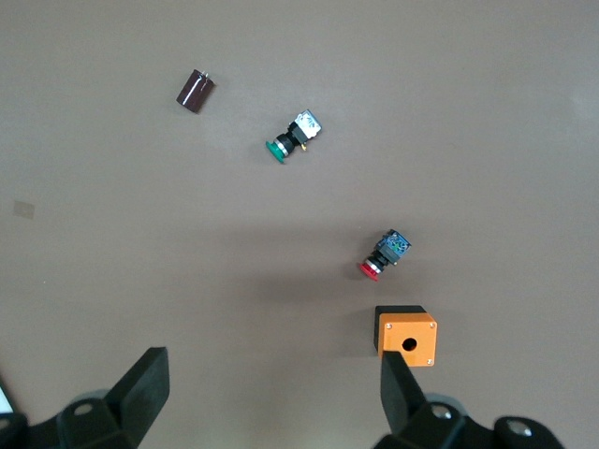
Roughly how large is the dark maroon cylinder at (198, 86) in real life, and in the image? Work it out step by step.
Actual size ≈ 5.2 cm
Endpoints: (186, 107), (206, 74)
Size in the image = √((206 - 186)² + (107 - 74)²) = 39 px
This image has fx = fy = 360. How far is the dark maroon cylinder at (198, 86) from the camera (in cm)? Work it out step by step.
Depth = focal length × actual size / size in the image = 360 × 5.2 / 39 = 48.0 cm
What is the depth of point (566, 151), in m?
0.544
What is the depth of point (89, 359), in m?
0.592
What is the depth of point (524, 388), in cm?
61.4
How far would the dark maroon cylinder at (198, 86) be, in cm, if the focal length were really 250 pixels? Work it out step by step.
Depth = focal length × actual size / size in the image = 250 × 5.2 / 39 = 33.3 cm
